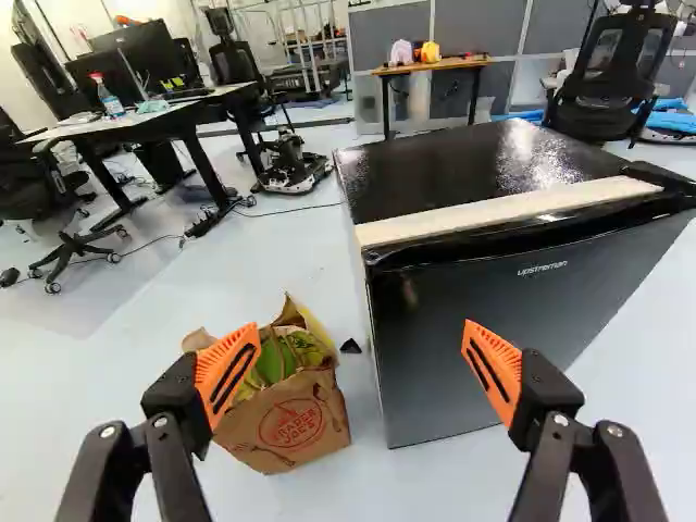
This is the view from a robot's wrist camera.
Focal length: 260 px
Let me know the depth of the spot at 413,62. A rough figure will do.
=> roughly 2.4m
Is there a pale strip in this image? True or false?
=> true
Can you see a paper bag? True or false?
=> true
